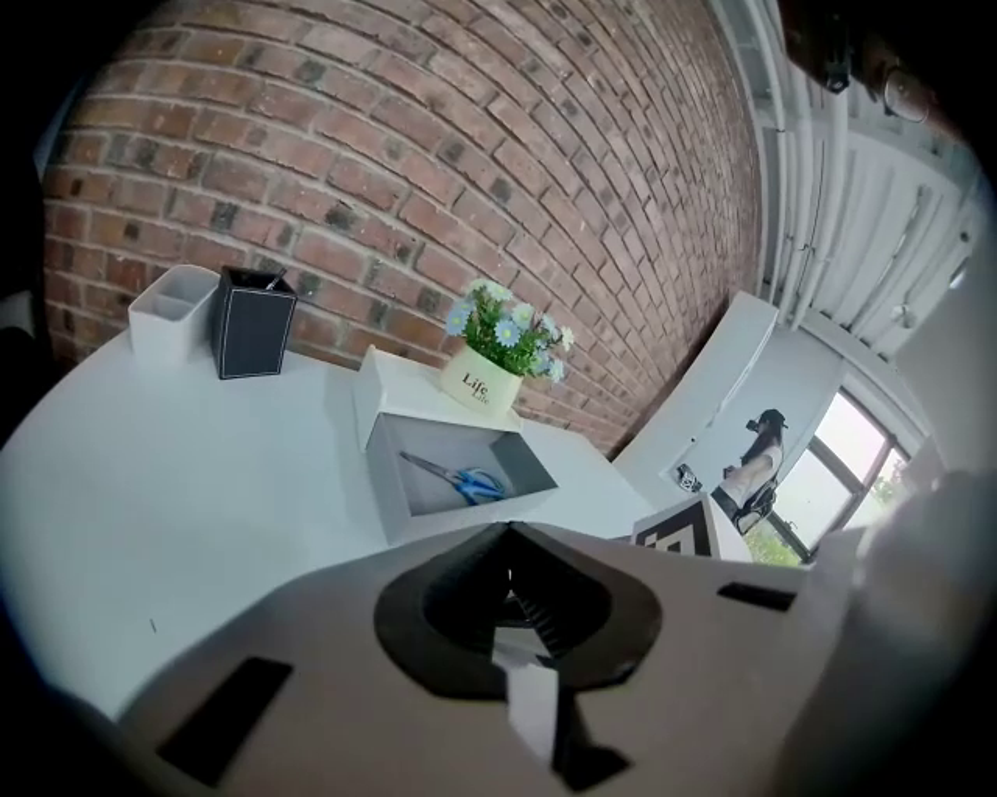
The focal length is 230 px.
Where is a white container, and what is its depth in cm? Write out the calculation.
Pixel: (483, 386)
Edge pixels: (447, 364), (511, 402)
Apparent size = √((511 - 447)² + (402 - 364)²) = 74 px
Actual size ≈ 11.3 cm
Distance = focal length · actual size / apparent size = 230 · 11.3 / 74 = 35.1 cm
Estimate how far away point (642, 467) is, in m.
1.176
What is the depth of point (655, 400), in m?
1.242
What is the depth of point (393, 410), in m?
0.244
